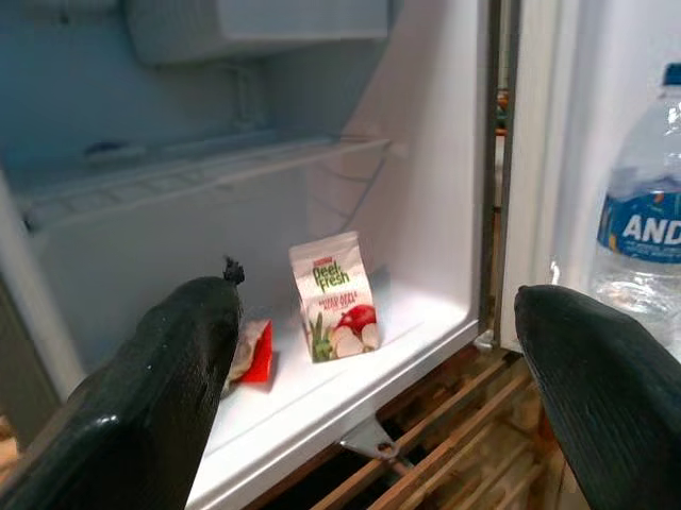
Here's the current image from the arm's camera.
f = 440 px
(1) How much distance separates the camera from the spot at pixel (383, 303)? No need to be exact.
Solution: roughly 54 cm
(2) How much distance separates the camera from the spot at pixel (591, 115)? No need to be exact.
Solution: roughly 32 cm
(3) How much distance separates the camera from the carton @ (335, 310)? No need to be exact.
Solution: roughly 43 cm
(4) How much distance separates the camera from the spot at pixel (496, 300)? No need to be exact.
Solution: roughly 45 cm
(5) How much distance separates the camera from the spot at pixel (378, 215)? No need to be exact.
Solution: roughly 55 cm
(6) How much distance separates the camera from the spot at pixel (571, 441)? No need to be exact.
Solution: roughly 8 cm
